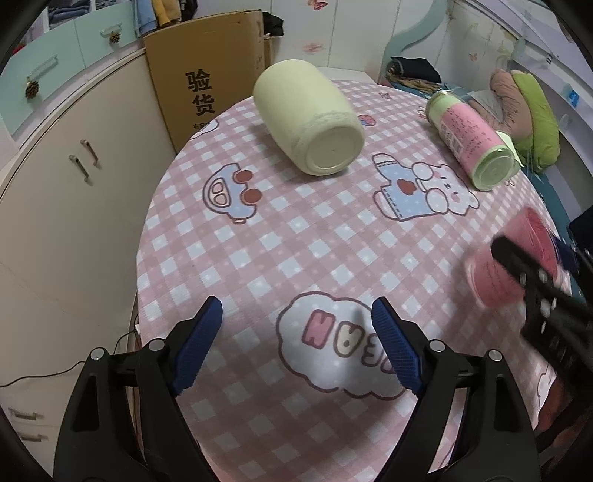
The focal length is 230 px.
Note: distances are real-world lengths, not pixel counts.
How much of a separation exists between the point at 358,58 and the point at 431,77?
19.81 inches

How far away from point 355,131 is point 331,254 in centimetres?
9.1

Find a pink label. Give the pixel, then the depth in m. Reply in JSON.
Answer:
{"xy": [471, 137], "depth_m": 0.177}

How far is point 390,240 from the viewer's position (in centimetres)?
16.1

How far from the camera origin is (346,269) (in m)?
0.15

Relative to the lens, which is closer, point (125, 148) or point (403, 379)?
point (403, 379)

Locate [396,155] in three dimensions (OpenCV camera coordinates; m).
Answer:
(0.106, -0.089, 0.217)

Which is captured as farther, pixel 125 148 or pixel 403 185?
pixel 125 148

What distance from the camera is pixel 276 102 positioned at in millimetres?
158

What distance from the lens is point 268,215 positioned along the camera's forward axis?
6.66 inches

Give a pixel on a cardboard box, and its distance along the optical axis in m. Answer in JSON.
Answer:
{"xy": [208, 82], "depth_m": 0.699}

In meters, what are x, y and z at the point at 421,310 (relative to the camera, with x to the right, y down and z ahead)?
(0.085, 0.049, 0.134)

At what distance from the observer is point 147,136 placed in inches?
28.73

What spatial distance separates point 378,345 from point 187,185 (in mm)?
196

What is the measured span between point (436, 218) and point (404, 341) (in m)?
0.14

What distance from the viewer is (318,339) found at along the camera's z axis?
0.12 meters

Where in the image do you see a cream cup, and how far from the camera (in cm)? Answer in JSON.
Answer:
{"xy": [311, 119], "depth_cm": 14.0}

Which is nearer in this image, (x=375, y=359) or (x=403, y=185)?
(x=375, y=359)

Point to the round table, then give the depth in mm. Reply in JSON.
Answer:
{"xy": [259, 241], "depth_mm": 157}

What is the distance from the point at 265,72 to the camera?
17.2cm

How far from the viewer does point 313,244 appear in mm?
158
